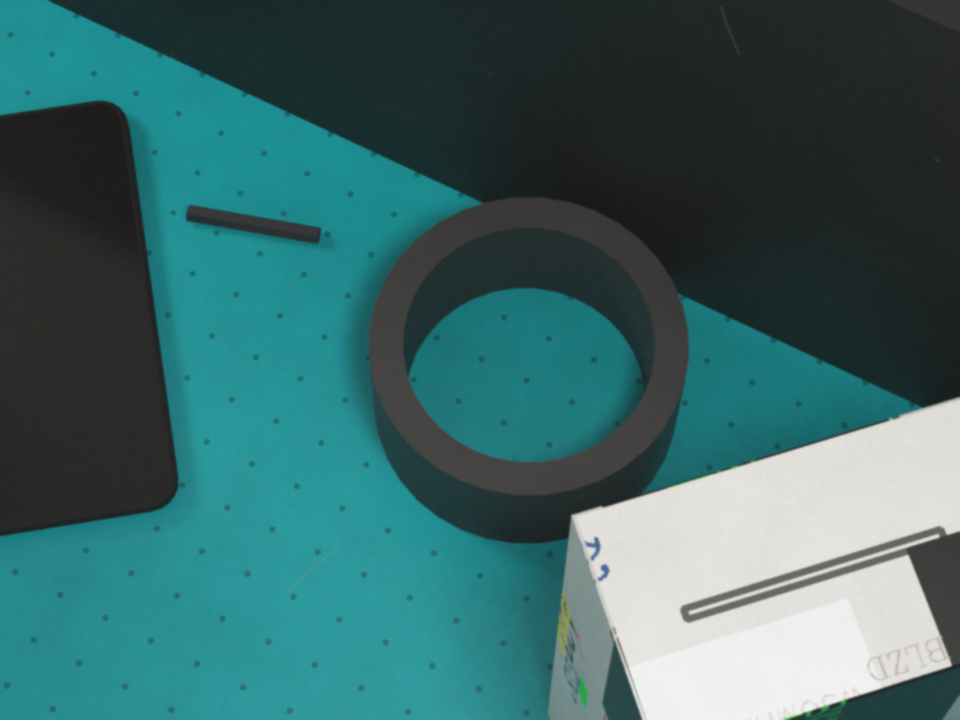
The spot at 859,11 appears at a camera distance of 0.665 meters.
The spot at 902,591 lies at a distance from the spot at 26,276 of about 0.345 meters.
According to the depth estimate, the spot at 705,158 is 0.776 meters from the camera.
